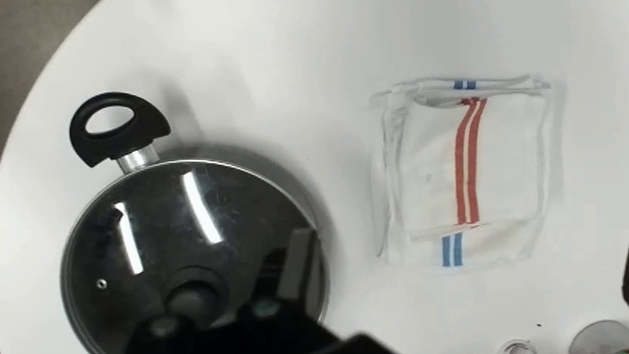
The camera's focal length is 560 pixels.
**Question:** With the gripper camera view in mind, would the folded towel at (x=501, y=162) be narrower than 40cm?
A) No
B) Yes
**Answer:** B

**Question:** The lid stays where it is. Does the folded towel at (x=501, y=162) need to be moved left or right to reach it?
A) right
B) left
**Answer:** B

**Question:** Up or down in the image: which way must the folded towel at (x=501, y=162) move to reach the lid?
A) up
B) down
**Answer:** B

